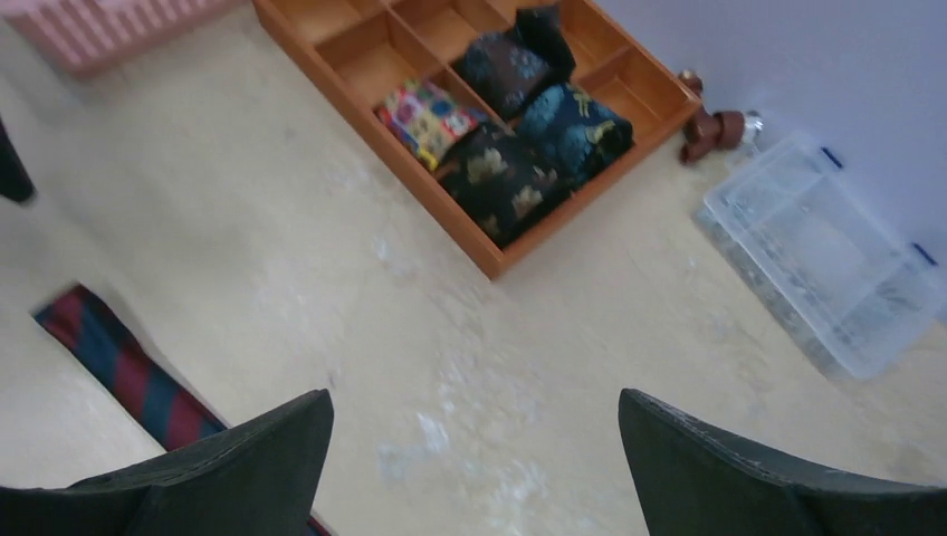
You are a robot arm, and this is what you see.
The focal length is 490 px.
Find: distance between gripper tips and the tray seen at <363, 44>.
0.426 m.
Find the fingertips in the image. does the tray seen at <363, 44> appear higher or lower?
Higher.
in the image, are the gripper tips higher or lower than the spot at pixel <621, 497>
Higher.
